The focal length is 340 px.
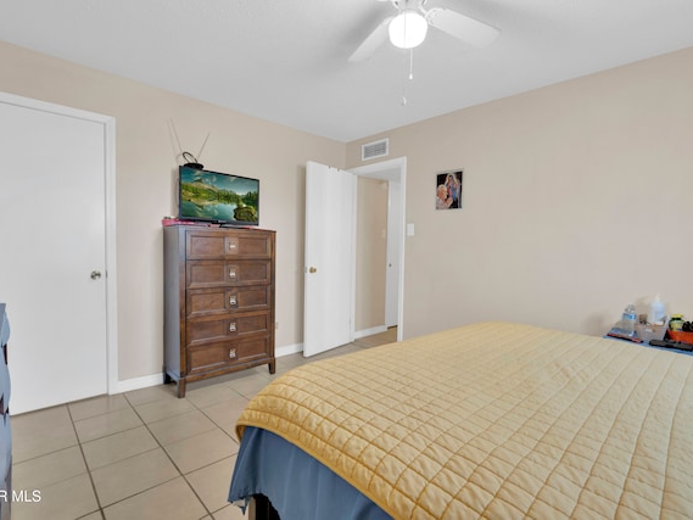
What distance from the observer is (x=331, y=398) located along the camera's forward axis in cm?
104

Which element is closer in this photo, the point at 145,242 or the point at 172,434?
the point at 172,434

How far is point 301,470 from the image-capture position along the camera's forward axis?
96 cm

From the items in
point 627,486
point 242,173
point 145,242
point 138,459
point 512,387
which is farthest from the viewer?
point 242,173

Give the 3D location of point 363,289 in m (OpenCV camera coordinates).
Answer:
(0.22, 0.38, 4.44)

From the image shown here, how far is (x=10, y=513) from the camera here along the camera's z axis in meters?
1.38

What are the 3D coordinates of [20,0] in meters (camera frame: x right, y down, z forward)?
(-1.69, -1.34, 1.75)

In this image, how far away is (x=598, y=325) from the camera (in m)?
2.37

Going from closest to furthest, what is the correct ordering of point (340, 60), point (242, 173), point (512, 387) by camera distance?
point (512, 387)
point (340, 60)
point (242, 173)

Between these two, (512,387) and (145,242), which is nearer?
(512,387)

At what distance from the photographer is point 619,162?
89.3 inches

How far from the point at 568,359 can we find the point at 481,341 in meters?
0.38

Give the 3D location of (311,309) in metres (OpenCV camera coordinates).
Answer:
(-0.38, 0.53, 3.61)

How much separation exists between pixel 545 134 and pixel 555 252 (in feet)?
2.96

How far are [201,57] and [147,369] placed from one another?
2.41 meters

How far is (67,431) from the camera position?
2.11m

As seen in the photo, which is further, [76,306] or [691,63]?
[76,306]

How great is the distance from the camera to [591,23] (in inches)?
73.2

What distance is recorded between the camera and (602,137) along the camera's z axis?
2.33 metres

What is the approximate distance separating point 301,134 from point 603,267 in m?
3.01

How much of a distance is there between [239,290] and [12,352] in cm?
150

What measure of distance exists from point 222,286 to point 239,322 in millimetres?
349

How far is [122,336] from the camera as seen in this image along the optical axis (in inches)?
105
